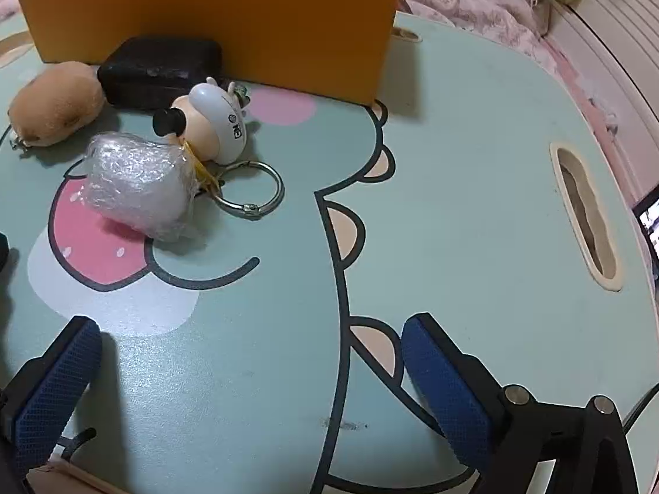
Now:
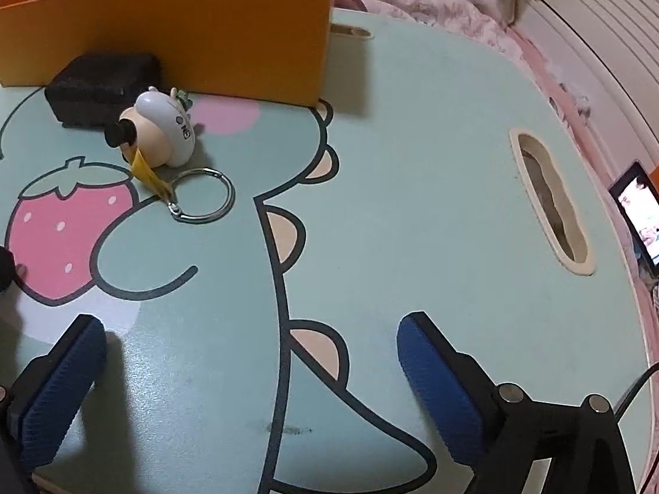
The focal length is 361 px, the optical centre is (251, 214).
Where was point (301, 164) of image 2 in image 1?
[359, 162]
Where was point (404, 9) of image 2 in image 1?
[443, 13]
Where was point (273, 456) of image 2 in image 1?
[329, 451]
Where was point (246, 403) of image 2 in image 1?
[305, 398]
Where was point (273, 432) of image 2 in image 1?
[331, 428]
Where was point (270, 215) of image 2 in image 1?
[331, 211]
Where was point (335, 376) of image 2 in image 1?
[391, 374]
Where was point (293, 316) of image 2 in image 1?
[353, 313]
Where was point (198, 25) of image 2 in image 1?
[262, 14]
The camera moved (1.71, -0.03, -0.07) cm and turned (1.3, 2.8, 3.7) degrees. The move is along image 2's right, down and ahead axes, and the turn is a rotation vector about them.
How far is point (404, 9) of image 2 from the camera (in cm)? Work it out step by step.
In image 1: (443, 13)
Lens distortion: too large to triangulate
Depth ≈ 42.5 cm
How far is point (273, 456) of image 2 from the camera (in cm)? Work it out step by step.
In image 1: (329, 451)
Lens distortion: too large to triangulate
Depth ≈ 9.1 cm
